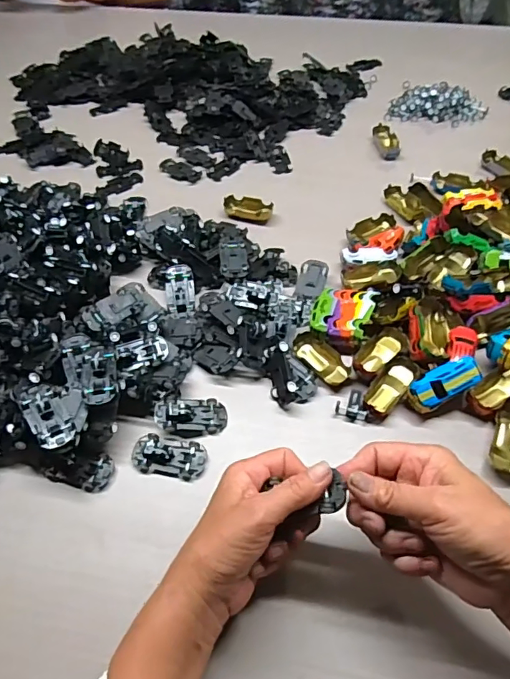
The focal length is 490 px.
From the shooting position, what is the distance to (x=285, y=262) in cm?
57.0

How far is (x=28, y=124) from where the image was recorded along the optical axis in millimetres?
777

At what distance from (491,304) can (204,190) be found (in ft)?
1.291

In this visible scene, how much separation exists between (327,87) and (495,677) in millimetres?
800

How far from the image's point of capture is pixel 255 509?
0.309 meters

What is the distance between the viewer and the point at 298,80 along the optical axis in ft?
2.641

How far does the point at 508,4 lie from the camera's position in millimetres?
1659

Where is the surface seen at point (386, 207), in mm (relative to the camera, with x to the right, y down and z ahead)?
(169, -170, 631)

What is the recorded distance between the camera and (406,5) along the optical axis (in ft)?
6.280

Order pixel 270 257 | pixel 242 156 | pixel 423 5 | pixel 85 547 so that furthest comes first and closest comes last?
pixel 423 5 → pixel 242 156 → pixel 270 257 → pixel 85 547

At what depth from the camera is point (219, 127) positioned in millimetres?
741

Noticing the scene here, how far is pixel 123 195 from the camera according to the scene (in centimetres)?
67.2

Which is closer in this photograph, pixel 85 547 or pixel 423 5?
pixel 85 547

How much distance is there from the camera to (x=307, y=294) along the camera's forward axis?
54.3cm

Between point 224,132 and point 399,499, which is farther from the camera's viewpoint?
point 224,132

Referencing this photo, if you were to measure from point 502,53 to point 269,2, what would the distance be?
1.520m

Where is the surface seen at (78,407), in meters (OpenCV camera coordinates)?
(-0.154, 0.059, 0.428)

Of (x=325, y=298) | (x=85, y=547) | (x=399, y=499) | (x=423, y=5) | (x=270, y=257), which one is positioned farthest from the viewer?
(x=423, y=5)

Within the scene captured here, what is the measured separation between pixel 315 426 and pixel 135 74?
704 millimetres

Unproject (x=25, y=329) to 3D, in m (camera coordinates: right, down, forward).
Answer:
(-0.219, -0.009, 0.469)

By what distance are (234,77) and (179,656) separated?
820 millimetres

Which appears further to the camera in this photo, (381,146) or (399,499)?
(381,146)

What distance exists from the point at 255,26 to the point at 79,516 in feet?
2.872
